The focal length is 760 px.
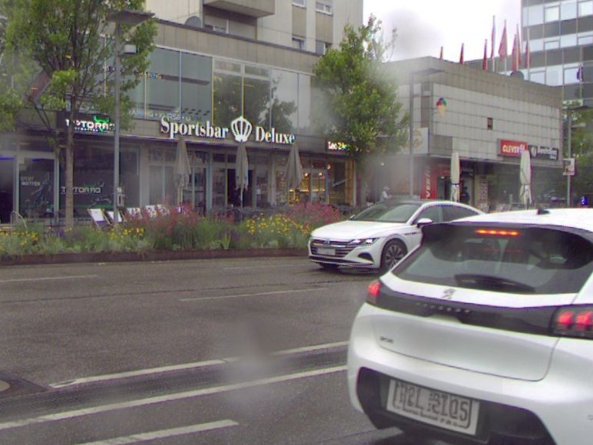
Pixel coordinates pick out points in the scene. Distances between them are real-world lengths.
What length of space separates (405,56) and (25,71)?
20.5 m

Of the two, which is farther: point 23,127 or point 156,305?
point 23,127

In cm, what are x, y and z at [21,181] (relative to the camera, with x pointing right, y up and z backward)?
(-942, 133, -2509)

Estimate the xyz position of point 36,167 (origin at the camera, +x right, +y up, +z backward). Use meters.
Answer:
(-9.01, 1.81, -25.51)

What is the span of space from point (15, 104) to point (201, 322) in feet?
49.8

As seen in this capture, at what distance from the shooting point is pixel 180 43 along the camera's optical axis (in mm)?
30389

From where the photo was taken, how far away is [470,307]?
3.54 metres

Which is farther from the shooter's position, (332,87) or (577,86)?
(577,86)

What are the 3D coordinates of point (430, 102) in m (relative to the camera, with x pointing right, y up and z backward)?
(6.25, 5.60, -39.07)

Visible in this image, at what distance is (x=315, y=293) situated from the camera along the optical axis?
4.15 m

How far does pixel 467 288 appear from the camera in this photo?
12.3 ft

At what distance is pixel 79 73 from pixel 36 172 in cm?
486

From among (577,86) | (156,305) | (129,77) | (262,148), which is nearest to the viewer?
(156,305)

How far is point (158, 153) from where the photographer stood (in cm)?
3006

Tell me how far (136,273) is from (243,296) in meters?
3.24

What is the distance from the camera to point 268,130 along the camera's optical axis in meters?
33.4

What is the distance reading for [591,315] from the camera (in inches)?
147

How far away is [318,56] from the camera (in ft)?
112

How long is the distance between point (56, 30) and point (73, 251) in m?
7.64

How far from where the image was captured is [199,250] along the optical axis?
17.4 metres

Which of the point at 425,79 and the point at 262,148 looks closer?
the point at 262,148

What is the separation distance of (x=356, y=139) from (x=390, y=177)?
27.0 ft

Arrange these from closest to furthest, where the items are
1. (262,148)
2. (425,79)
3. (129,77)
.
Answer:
(129,77) < (262,148) < (425,79)
